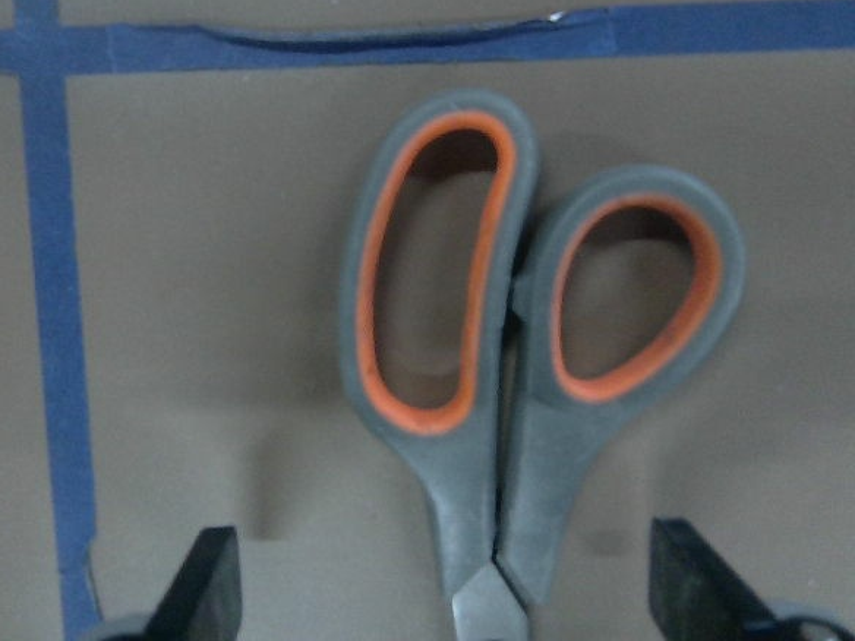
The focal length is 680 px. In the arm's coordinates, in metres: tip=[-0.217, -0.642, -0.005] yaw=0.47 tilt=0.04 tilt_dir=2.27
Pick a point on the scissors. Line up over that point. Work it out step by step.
Scissors: at (498, 524)
Where the gripper would land: (439, 536)
Offset right in the picture: about 0.012 m
Offset up in the picture: about 0.008 m
Picture right, in the arm's axes = (cos(yaw), sin(yaw)) = (cos(0.47), sin(0.47)) = (0.892, 0.453)
Picture up, in the arm's axes = (-sin(yaw), cos(yaw)) = (-0.453, 0.892)
Move = offset right * picture right + offset up * picture up = 0.012 * (0.892, 0.453) + 0.008 * (-0.453, 0.892) = (0.007, 0.013) m
New position = tip + move = (-0.217, -0.642) + (0.007, 0.013) = (-0.210, -0.629) m
Length of the move = sqrt(0.007^2 + 0.013^2) = 0.015 m
Lined up before the move (within 0.02 m)? 0.015 < 0.02, so yes
